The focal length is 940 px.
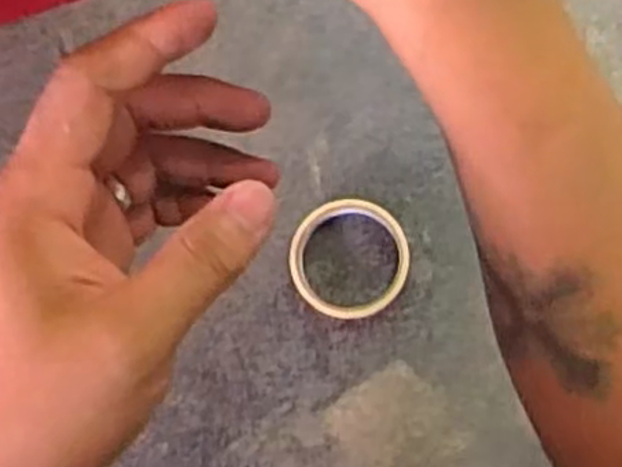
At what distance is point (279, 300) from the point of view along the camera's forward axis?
738 millimetres

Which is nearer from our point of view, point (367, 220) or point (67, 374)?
point (67, 374)

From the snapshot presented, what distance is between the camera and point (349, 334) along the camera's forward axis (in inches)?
28.67

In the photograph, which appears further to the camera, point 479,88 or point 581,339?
point 581,339

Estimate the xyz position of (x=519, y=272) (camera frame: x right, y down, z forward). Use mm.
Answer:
(71, 13, 317)

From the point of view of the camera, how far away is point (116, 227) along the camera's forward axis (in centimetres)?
33.0

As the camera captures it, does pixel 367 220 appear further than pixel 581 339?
Yes

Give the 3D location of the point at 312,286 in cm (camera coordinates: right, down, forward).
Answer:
(0.1, 4.2, 73.9)

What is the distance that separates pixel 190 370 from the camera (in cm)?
74.2

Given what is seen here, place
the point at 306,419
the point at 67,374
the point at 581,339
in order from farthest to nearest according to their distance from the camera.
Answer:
the point at 306,419, the point at 581,339, the point at 67,374

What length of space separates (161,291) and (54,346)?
0.111ft

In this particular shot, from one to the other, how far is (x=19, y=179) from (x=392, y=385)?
0.488 m

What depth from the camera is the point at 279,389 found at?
2.404 ft

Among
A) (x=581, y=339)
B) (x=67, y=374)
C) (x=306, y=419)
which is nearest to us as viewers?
(x=67, y=374)

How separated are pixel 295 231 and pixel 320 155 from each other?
0.068 meters

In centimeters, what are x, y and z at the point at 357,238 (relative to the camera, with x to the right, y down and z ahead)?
(3.7, 0.4, 74.4)

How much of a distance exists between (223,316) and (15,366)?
47.1 cm

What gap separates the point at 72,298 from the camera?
10.88 inches

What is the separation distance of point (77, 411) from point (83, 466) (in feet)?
0.082

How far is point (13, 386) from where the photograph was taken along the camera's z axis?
27.4cm

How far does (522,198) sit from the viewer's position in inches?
11.89

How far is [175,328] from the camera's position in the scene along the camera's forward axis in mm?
274

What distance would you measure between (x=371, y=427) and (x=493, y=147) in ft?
1.515
